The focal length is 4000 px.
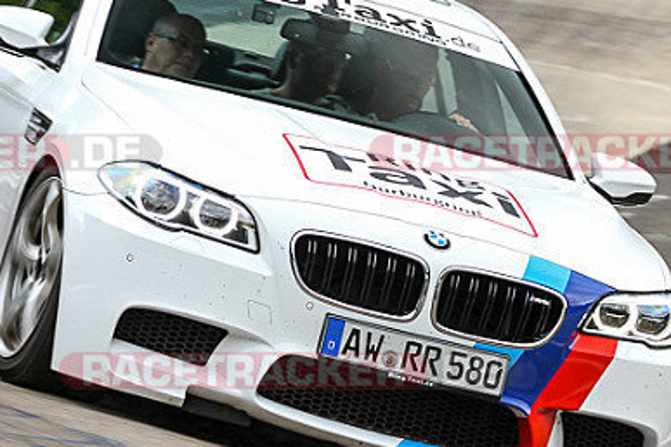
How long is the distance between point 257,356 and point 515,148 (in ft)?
10.3

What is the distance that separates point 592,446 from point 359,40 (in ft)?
9.20

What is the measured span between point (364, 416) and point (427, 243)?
1.76 ft

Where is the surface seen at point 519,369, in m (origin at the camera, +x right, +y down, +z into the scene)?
(0.54, 0.43, 11.70)

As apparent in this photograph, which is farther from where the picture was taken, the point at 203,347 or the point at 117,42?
the point at 117,42

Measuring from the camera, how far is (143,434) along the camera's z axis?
38.1 ft

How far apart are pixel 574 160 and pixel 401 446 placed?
3.14 meters

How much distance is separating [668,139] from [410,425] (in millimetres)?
16678

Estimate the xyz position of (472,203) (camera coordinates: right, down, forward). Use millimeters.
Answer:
(424, -62, 12382)

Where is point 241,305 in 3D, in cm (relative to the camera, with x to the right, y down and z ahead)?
(-27, 24, 1142)

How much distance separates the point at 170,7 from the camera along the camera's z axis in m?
14.2

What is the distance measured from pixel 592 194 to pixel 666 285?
148 cm

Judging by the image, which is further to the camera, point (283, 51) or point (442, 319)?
point (283, 51)

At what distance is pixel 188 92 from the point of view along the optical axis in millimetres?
13195

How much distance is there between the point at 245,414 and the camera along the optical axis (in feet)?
38.2

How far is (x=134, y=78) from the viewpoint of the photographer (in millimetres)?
13341

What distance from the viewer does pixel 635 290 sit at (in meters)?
12.3

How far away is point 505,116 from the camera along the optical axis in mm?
14718

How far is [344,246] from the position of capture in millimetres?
11533

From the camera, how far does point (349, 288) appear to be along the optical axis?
11.5 metres

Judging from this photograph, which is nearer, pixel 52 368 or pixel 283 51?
pixel 52 368
